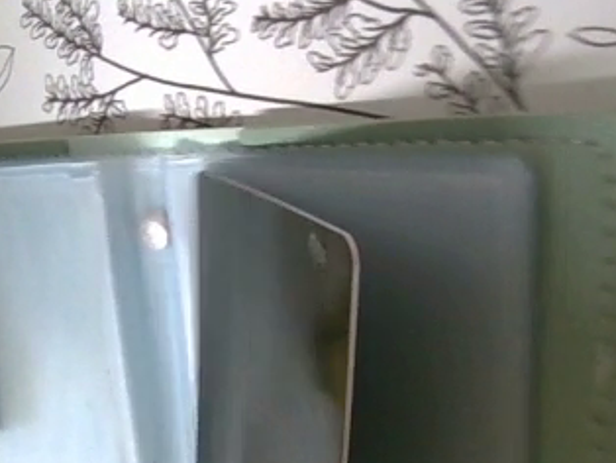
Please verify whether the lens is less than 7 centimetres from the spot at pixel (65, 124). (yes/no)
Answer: no
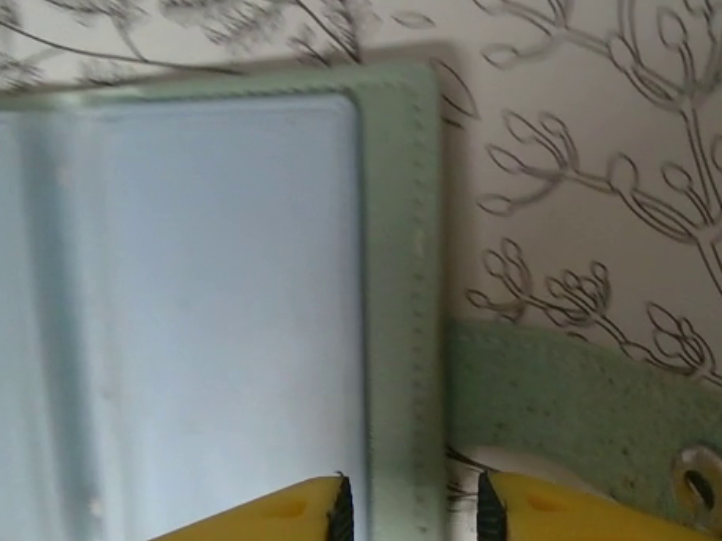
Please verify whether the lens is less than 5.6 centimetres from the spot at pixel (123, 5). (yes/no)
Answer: no
